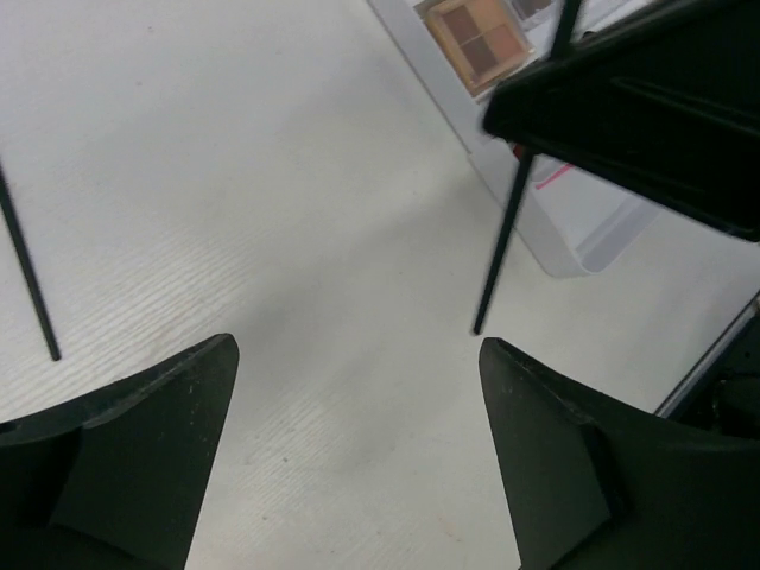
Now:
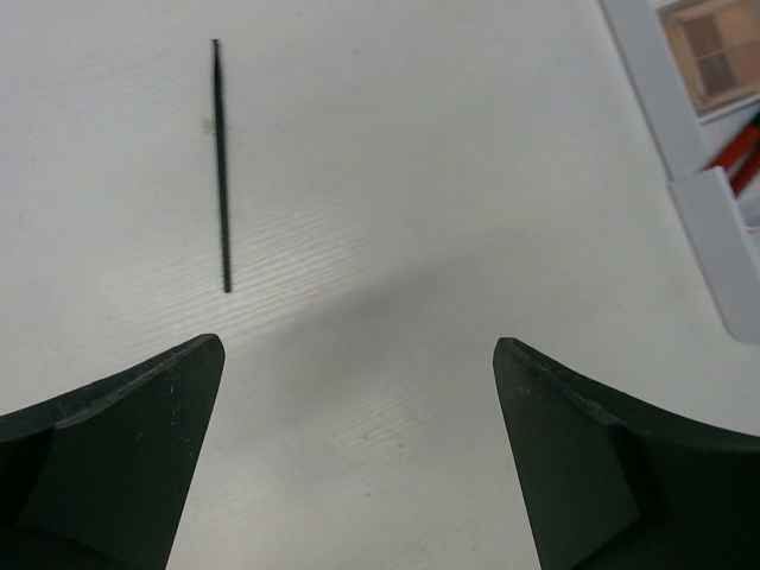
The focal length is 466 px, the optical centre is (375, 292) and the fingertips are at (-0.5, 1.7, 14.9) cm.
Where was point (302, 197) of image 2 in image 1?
[117, 242]
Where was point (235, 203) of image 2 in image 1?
[41, 265]
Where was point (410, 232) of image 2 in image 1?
[242, 251]
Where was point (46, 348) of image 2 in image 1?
out of view
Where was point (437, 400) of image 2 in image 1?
[309, 405]
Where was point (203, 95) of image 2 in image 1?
out of view
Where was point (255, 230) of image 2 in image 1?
[73, 288]
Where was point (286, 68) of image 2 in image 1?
[58, 112]
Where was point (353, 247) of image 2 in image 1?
[186, 280]
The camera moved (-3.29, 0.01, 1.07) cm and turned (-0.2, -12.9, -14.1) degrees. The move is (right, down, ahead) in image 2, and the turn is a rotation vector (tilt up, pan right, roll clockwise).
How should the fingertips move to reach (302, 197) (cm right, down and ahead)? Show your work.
Same point in image 1: (117, 242)
Lens distortion: small
Without the rotation = (117, 242) rotated by (0.2, 12.9, 14.1) degrees = (257, 201)
Parallax in x = 257 − 302 = -45 px
Pixels from centre = 257 − 375 = -118 px
Depth = (focal length × move right − pixels from centre × move ahead) ÷ parallax = (466 × (-3.29) − (-118) × 1.07) ÷ (-45) = (-1533.14 − (-126.26)) ÷ (-45) = -1406.88 ÷ (-45) = 31.3 cm
Right of the camera = (x − centre x) × depth ÷ focal length = (302 − 375) × 31.3 ÷ 466 = -4.9 cm
Down from the camera = (y − centre y) × depth ÷ focal length = (197 − 292) × 31.3 ÷ 466 = -6.4 cm
From the fingertips = (right, down, depth) − fingertips = (-4.9, -6.4, 31.3) − (-0.5, 1.7, 14.9) = (-4.4, -8.1, 16.4) cm
Is that point where the fingertips would close? no
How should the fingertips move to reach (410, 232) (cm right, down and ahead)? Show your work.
Same point in image 1: (242, 251)
Lens distortion: small
Without the rotation = (242, 251) rotated by (0.2, 12.9, 14.1) degrees = (363, 233)
Parallax in x = 363 − 410 = -47 px
Pixels from centre = 363 − 375 = -12 px
Depth = (focal length × move right − pixels from centre × move ahead) ÷ parallax = (466 × (-3.29) − (-12) × 1.07) ÷ (-47) = (-1533.14 − (-12.84)) ÷ (-47) = -1520.3 ÷ (-47) = 32.3 cm
Right of the camera = (x − centre x) × depth ÷ focal length = (410 − 375) × 32.3 ÷ 466 = 2.4 cm
Down from the camera = (y − centre y) × depth ÷ focal length = (232 − 292) × 32.3 ÷ 466 = -4.2 cm
From the fingertips = (right, down, depth) − fingertips = (2.4, -4.2, 32.3) − (-0.5, 1.7, 14.9) = (2.9, -5.9, 17.4) cm
Is that point where the fingertips would close? no
